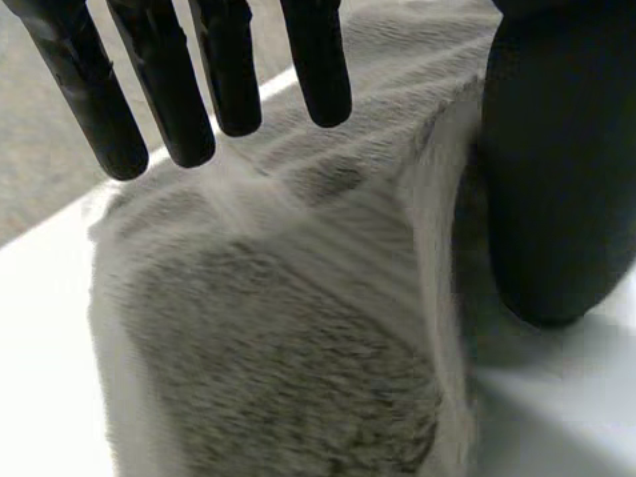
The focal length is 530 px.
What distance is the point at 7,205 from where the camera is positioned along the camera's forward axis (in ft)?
1.727

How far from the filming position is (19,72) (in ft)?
1.661

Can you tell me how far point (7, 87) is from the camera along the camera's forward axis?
504 millimetres

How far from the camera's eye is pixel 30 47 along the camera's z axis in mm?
506

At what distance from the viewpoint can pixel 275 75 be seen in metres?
0.621
